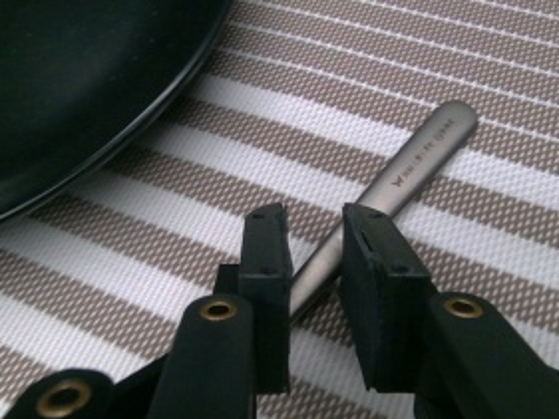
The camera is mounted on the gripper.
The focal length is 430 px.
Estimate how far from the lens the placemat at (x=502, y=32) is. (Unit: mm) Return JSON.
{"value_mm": 145}
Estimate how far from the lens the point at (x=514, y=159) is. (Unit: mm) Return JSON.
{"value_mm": 126}
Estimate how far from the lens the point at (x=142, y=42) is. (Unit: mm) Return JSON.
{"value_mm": 142}
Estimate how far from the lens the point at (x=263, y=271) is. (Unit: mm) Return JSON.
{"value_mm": 72}
